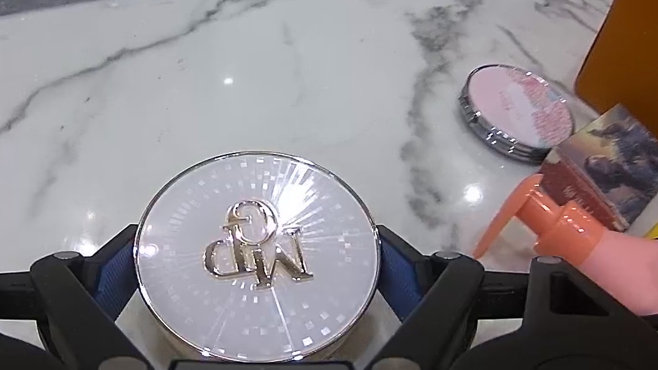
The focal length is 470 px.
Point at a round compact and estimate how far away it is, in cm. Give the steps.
Pixel: (257, 253)
Edges: (134, 257), (379, 257)
Apparent size = 379 - 134 = 245 px
True size ~ 6.9 cm
Depth = focal length * true size / apparent size = 470 * 6.9 / 245 = 13.2 cm
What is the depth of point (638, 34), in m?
0.205
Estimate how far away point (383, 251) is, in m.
0.126
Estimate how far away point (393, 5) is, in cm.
32.4
